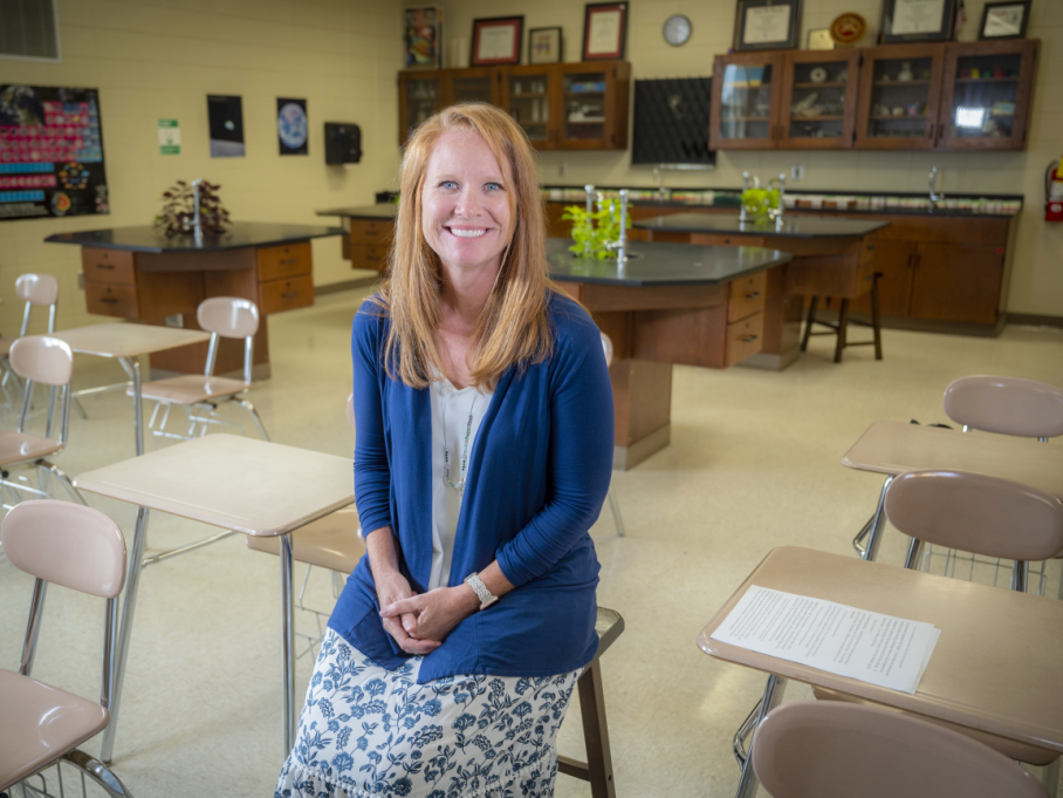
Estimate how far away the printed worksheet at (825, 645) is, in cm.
137.8
